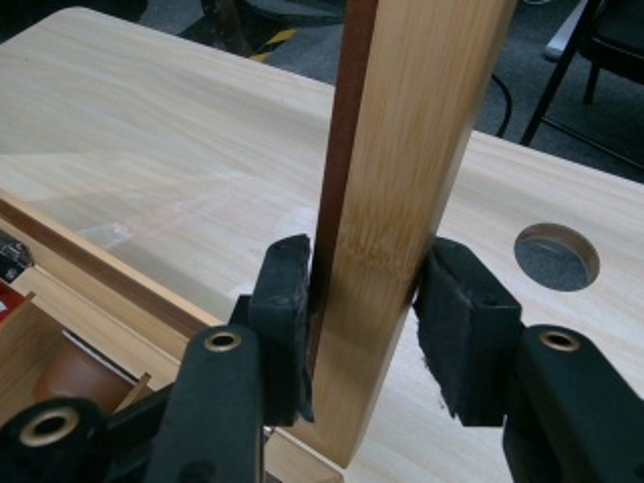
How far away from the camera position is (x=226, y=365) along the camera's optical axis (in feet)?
0.205

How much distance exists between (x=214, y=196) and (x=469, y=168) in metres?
0.185

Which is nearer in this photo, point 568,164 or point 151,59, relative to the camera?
point 568,164

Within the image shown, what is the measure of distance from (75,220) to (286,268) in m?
0.280

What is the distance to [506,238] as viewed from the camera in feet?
0.914

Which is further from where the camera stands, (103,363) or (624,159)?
(624,159)

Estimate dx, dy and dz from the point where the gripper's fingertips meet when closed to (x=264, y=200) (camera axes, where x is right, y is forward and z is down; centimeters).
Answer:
(-5.0, 19.6, -3.5)

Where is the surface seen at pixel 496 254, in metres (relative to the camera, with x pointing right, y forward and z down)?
(0.109, 0.273, 0.008)

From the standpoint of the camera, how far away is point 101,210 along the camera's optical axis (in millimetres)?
312

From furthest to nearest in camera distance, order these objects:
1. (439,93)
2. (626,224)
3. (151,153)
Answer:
1. (151,153)
2. (626,224)
3. (439,93)

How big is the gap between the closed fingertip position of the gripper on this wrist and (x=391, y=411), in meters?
0.140

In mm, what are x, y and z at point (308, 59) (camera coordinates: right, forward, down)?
(-43, 1460, -610)

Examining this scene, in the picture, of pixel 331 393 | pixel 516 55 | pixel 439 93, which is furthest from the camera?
pixel 516 55

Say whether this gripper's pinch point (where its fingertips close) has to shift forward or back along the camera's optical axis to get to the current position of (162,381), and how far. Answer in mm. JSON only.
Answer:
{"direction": "forward", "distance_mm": 50}

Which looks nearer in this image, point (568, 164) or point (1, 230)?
point (1, 230)

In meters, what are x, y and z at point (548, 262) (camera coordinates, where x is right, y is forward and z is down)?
(0.142, 0.272, 0.013)

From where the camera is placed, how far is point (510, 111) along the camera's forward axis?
50.06 inches

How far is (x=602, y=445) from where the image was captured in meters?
0.048

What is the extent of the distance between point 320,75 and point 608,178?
1.230m

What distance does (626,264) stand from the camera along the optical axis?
26.3 cm

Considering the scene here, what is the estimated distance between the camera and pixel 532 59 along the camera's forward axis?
1.392 metres

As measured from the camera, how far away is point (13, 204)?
0.652ft

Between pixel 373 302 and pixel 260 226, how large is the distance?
21.9cm

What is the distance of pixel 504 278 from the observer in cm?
26.2

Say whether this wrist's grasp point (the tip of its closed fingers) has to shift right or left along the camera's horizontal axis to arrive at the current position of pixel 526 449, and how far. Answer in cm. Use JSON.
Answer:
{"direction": "right", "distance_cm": 2.1}

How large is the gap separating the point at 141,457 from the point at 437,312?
0.181 feet

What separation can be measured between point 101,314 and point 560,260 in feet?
0.853
